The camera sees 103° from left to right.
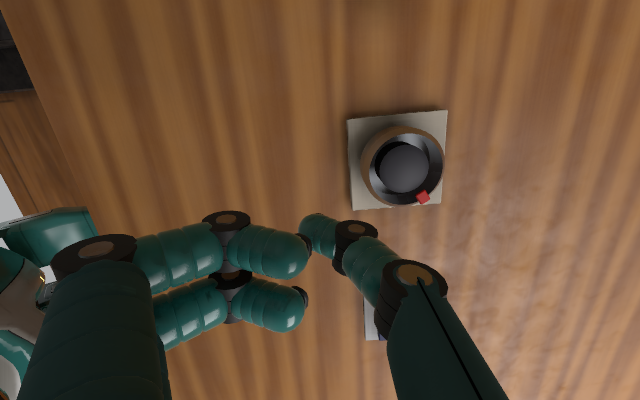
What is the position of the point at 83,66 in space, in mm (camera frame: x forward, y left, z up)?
(280, 257, 145)

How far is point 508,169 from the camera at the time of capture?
0.316m

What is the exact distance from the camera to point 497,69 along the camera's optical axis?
27.8 cm

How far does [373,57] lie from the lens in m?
0.275

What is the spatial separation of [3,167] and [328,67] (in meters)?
1.606

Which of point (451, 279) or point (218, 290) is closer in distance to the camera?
point (218, 290)

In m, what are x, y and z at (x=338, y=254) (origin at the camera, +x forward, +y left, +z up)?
(0.108, -0.008, -0.023)

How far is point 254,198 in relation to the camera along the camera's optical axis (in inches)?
13.04

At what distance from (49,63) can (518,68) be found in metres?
0.506

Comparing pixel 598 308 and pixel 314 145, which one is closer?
pixel 314 145

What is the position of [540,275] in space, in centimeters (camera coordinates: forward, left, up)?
(36.9, -31.5, -10.8)

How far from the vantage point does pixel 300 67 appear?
0.914 feet

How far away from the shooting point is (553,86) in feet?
0.929

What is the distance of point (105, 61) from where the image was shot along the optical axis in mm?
278

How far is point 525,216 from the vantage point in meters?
0.337

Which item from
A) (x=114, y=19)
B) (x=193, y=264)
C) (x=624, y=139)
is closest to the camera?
(x=193, y=264)

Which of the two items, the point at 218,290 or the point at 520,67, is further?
the point at 520,67

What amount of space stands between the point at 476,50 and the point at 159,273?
0.340m

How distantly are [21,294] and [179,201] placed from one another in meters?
0.354

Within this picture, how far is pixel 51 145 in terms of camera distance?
1.077 metres

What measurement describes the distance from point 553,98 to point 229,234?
0.376 metres

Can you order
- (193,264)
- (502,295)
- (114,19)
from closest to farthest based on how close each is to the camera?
1. (193,264)
2. (114,19)
3. (502,295)

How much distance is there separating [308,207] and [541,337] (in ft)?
1.404
